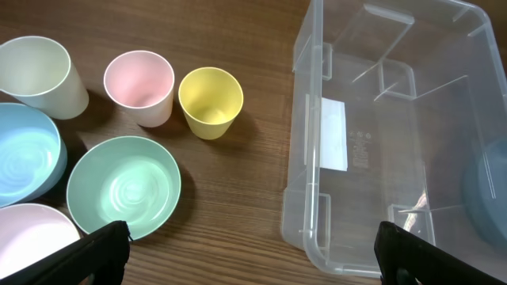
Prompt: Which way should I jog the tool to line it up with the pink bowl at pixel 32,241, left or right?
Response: Left

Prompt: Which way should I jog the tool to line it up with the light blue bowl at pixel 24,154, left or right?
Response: Left

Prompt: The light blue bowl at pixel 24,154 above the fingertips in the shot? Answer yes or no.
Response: Yes

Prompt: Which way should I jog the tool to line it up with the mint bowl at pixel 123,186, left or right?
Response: Left

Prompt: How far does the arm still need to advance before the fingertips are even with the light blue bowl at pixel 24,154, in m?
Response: 0.205 m

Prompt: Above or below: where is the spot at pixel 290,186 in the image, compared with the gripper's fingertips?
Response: Above

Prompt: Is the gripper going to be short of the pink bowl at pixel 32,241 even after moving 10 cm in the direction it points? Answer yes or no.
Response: Yes

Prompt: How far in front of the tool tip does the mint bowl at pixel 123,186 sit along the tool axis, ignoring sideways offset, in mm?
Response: 196 mm

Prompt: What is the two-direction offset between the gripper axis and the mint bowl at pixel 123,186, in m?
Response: Left 0.165 m, then down 0.120 m

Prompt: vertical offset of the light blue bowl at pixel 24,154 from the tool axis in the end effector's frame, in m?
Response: Down 0.079 m

